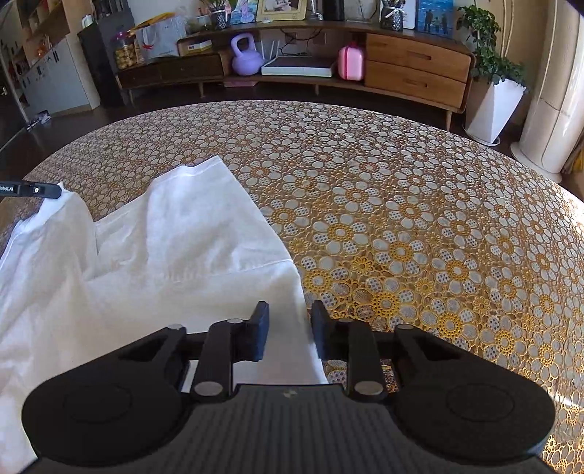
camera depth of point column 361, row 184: 24.5 centimeters.
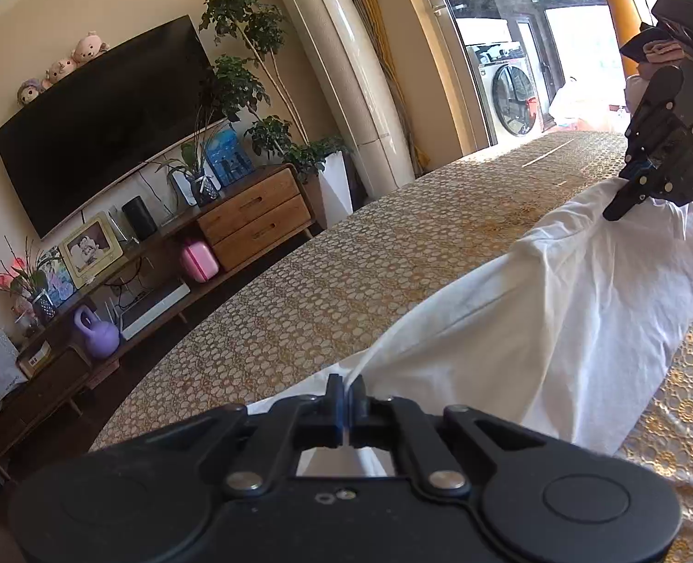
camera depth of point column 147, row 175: 149.0 centimeters.
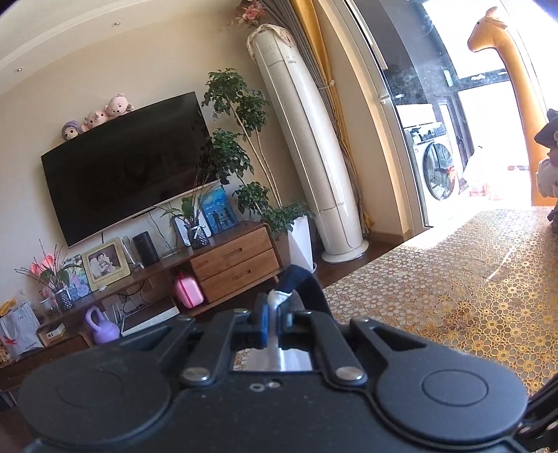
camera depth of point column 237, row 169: 159.4 centimeters.
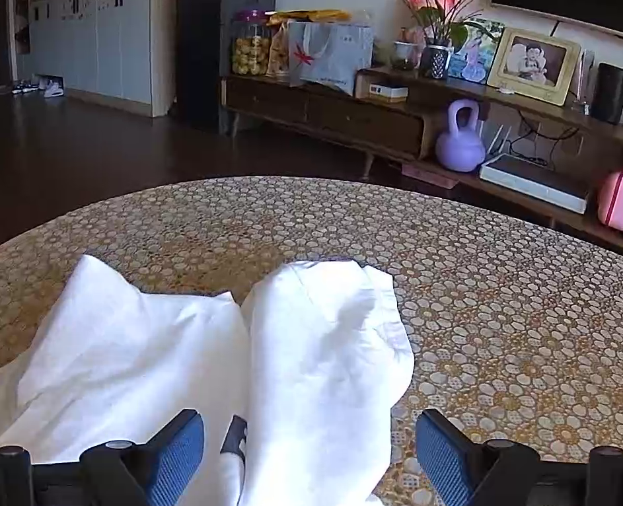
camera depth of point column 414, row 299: 41.6 centimeters.
